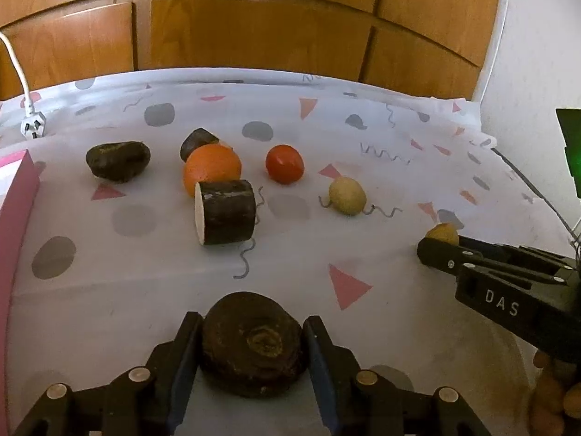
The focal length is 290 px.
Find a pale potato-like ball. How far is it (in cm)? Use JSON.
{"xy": [347, 196], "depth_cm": 18.7}
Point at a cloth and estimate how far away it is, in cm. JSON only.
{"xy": [393, 211], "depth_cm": 20.4}
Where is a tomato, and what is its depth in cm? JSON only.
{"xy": [285, 164], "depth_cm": 20.0}
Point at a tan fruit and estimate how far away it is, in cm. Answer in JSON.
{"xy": [443, 233], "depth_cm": 16.4}
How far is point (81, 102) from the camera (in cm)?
30.3
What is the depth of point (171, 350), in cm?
9.1
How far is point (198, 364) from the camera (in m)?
0.103
